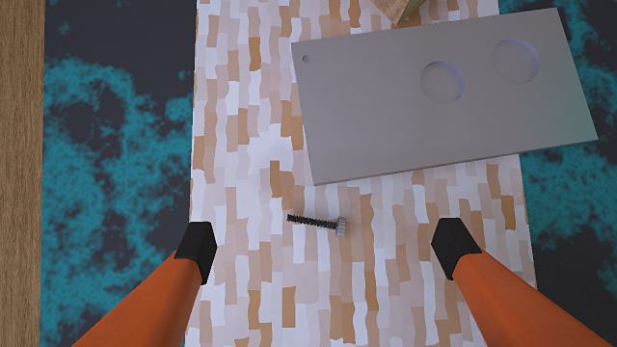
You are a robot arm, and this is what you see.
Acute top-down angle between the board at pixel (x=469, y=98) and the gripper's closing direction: 8°
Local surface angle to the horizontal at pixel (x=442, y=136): 0°
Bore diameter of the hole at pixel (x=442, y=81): 3 centimeters
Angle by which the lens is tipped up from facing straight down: 9°
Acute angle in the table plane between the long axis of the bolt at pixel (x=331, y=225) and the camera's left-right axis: 10°
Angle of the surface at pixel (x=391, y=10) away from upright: 0°
